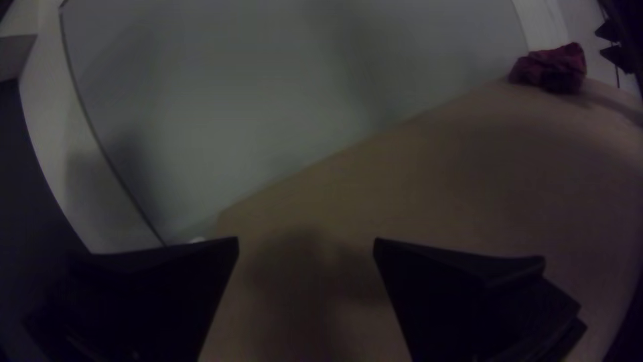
Could you check which is nearer to the camera, the spot at pixel column 449, row 154 or the spot at pixel column 350, row 110? -> the spot at pixel column 449, row 154
The spot at pixel column 449, row 154 and the spot at pixel column 350, row 110: distance? Measure in inches. -> about 15.4 inches
Let me check the distance from the spot at pixel column 234, row 298 to the spot at pixel column 360, row 73. Measure in inches. -> about 24.6 inches
camera to the spot at pixel column 411, row 230 distance pls
Measure in inches. -> about 8.7 inches
camera to the spot at pixel column 307, row 25 distance pls
Measure in inches. -> about 20.6 inches
